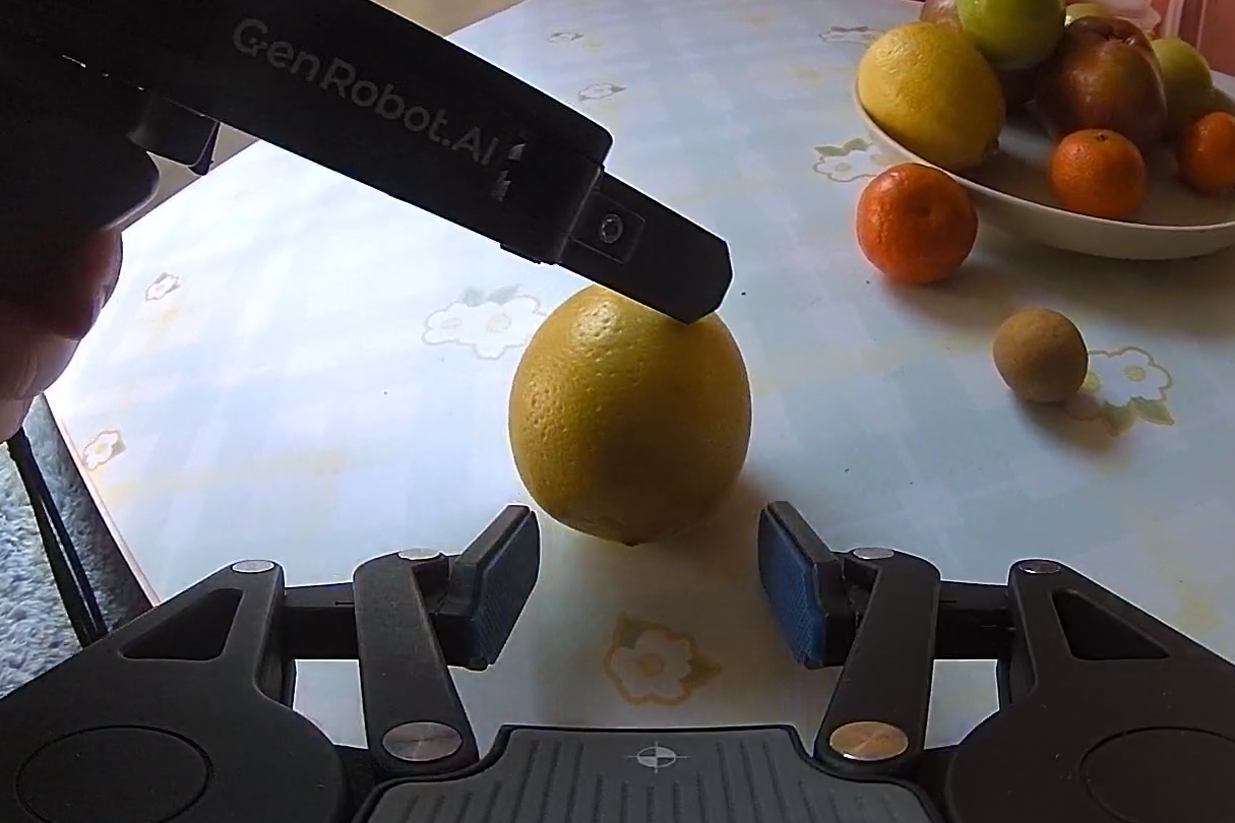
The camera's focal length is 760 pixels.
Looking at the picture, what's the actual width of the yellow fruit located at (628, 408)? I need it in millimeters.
Around 47 mm, I'd say.

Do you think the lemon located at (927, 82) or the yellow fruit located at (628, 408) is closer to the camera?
the yellow fruit

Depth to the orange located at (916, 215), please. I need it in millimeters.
221 mm, roughly.

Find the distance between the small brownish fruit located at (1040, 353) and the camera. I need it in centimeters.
18.1 cm.

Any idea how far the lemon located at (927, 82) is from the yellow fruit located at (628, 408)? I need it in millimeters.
Roughly 192 mm in a straight line.

